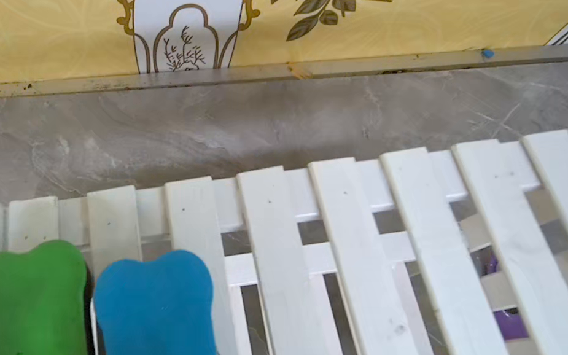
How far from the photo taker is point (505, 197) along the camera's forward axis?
19.8 centimetres

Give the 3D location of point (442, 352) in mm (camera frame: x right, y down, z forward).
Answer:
(56, 62, 176)

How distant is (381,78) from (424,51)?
0.304ft

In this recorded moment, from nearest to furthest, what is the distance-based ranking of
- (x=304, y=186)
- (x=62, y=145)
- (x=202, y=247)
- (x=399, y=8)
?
(x=202, y=247)
(x=304, y=186)
(x=62, y=145)
(x=399, y=8)

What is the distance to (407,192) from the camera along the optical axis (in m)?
0.189

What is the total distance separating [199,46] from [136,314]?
1.449 ft

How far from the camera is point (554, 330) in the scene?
0.179 meters

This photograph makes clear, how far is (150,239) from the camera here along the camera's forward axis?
0.157 m

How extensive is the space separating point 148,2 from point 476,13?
0.405 metres

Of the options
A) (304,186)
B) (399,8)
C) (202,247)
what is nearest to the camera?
(202,247)

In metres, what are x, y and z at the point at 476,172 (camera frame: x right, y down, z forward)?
(0.075, -0.001, 0.200)

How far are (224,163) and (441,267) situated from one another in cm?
33.6

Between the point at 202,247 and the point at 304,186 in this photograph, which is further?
the point at 304,186

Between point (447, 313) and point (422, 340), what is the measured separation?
13 mm

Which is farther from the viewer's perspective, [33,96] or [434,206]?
[33,96]

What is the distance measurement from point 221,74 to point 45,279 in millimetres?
457

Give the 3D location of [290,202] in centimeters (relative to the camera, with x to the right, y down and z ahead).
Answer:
(0.1, 1.0, 17.4)

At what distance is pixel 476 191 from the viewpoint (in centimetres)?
19.6

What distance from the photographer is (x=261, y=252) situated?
163mm

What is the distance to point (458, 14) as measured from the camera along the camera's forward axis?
0.589m

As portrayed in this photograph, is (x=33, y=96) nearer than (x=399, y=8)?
Yes

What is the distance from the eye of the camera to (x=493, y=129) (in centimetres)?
58.7

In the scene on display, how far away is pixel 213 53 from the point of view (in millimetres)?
533
